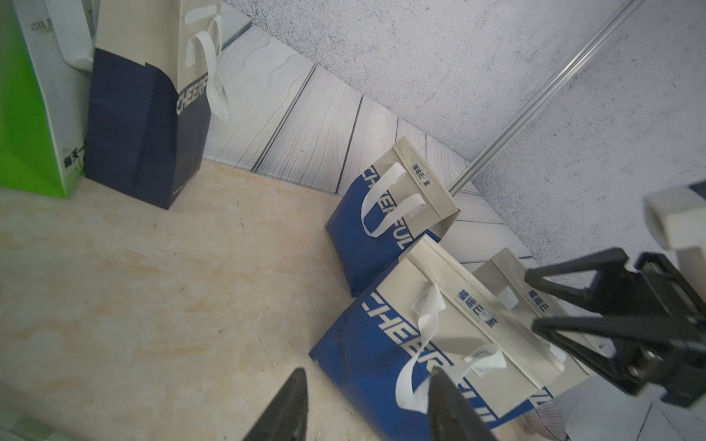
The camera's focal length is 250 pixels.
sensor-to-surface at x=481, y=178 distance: 87.4 cm
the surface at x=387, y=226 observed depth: 43.3 cm
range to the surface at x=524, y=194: 77.5 cm
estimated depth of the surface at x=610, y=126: 63.3 cm
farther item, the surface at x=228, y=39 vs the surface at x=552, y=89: the surface at x=552, y=89
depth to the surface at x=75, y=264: 27.5 cm
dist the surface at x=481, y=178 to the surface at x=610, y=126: 33.1 cm
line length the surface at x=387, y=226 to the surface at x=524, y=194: 58.6 cm
